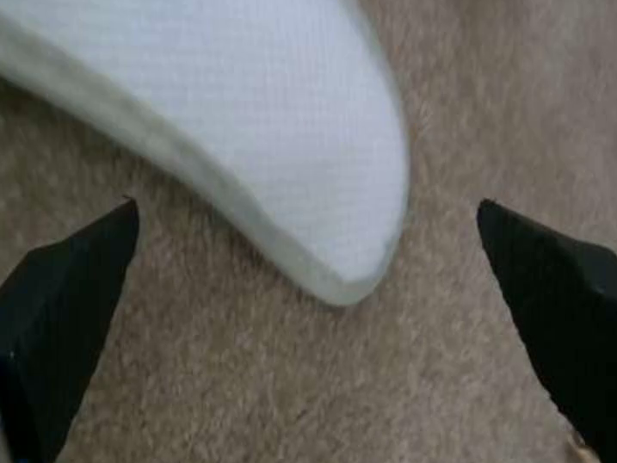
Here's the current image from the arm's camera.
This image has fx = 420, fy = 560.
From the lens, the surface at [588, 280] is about 0.09 metres away.
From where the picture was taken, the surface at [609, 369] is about 0.08 metres away.
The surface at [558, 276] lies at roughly 0.10 metres from the camera.
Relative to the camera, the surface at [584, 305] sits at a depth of 0.09 metres.
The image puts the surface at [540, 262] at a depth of 0.10 metres.
